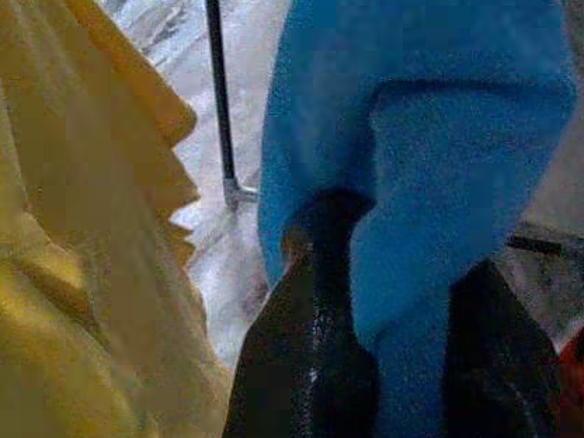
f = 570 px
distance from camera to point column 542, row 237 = 0.801 m
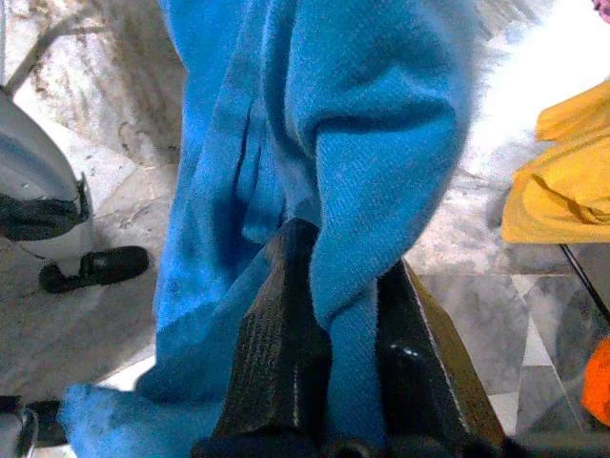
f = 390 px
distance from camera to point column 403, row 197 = 0.057 m
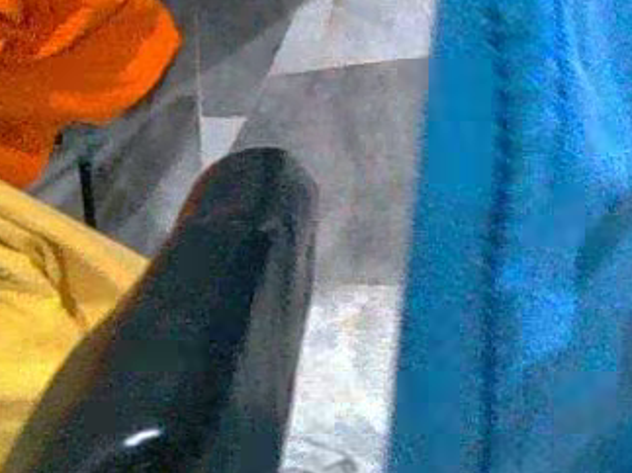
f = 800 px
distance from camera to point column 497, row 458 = 0.087 m
